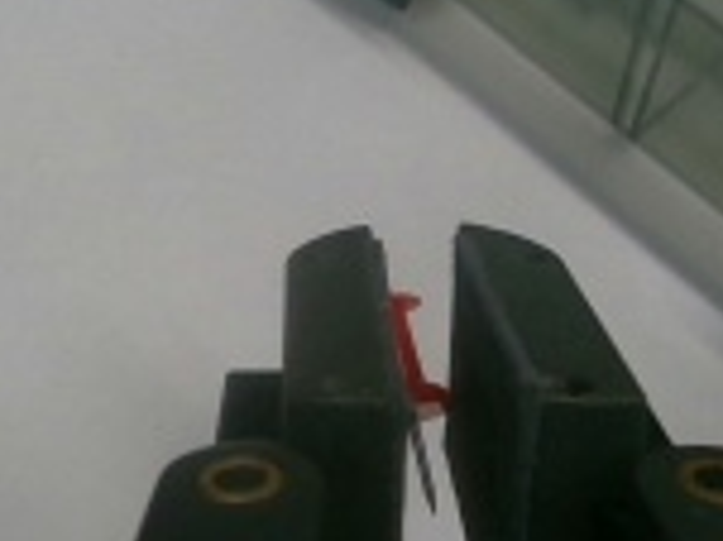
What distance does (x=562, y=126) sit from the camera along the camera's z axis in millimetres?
186

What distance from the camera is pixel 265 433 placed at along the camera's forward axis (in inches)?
3.48

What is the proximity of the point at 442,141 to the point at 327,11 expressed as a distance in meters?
0.036

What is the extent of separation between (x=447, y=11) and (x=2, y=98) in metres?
0.086

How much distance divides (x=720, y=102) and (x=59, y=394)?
112 millimetres

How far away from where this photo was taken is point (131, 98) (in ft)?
0.634

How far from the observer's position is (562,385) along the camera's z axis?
0.254 feet

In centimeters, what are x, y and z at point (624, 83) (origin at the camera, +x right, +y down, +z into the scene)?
(4.2, -3.0, 17.0)

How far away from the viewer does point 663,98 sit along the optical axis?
16.3 cm

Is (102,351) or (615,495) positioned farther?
(102,351)

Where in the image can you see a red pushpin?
(409, 351)

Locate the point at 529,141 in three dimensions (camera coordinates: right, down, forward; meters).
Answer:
(0.029, -0.023, 0.185)

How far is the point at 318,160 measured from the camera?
0.610 feet

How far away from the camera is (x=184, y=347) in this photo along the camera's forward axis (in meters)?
0.172

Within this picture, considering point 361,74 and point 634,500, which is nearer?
point 634,500

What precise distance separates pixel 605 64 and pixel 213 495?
0.122 meters

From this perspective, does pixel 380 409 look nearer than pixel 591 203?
Yes

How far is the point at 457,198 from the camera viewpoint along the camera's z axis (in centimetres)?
18.2
